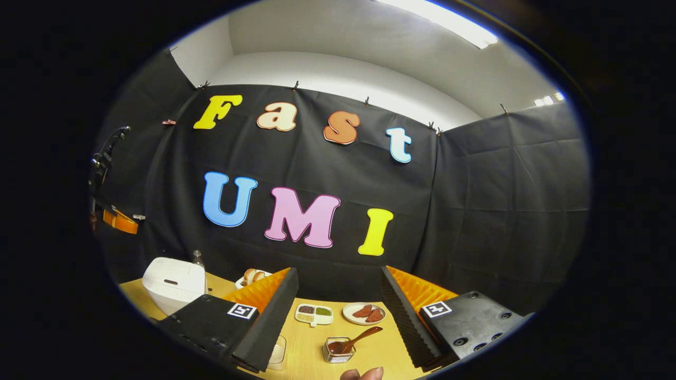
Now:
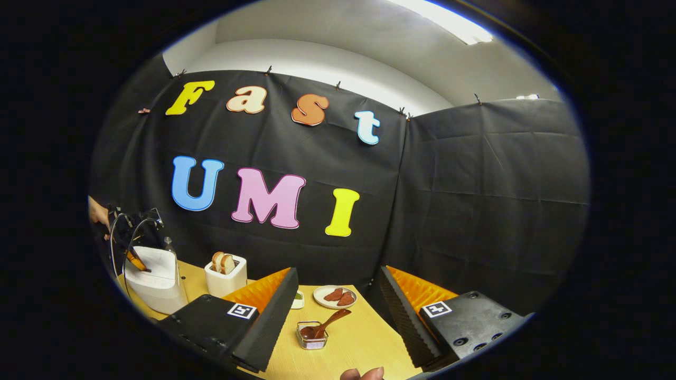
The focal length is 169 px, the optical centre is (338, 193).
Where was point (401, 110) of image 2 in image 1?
[431, 124]
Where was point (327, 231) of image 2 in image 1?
[360, 250]
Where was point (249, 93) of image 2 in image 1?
[279, 109]
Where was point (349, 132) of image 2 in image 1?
[381, 150]
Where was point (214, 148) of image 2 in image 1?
[246, 165]
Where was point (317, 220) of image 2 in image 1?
[351, 240]
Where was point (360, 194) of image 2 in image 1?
[394, 214]
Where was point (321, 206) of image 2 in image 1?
[355, 226]
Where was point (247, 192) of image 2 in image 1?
[281, 211]
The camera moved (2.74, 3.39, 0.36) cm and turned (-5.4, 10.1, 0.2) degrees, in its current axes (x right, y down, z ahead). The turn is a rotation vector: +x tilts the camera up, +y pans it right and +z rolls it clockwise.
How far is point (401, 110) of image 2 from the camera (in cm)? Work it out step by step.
Match in image 1: (431, 124)
Lens distortion: too large to triangulate
Depth: about 122.7 cm
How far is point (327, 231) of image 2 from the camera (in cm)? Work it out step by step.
Match in image 1: (360, 250)
Lens distortion: too large to triangulate
Depth: about 91.1 cm
